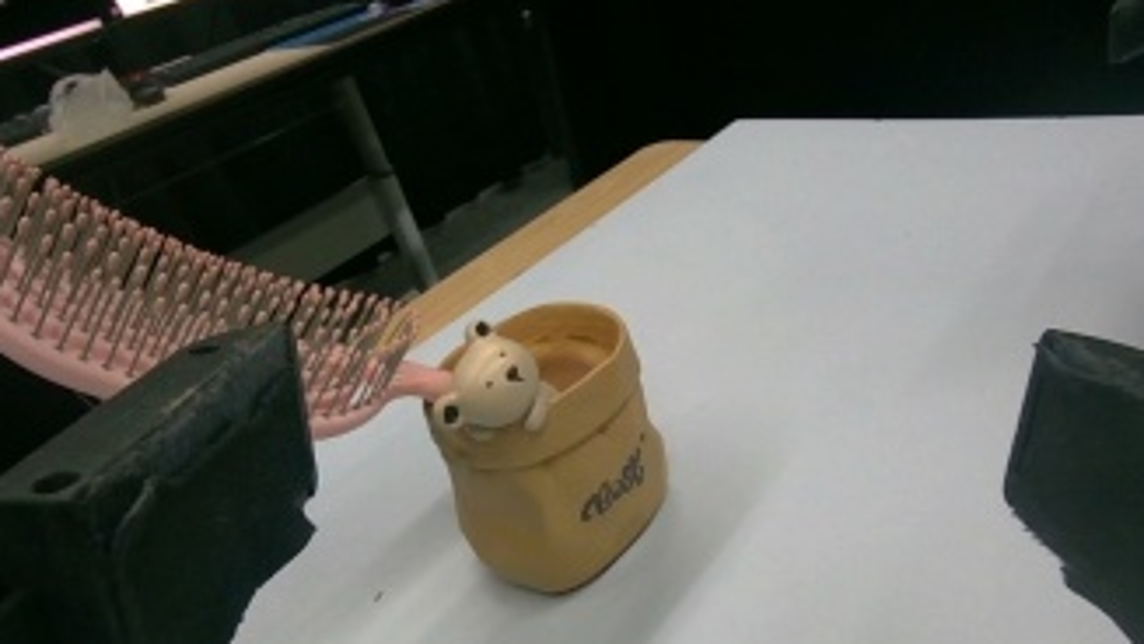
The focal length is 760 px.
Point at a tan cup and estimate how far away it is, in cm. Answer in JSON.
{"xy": [554, 453], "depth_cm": 24.8}
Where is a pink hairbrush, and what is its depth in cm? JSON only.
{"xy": [127, 292], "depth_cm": 18.5}
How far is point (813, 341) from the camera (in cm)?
36.9
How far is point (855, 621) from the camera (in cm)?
24.2
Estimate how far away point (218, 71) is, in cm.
131.0
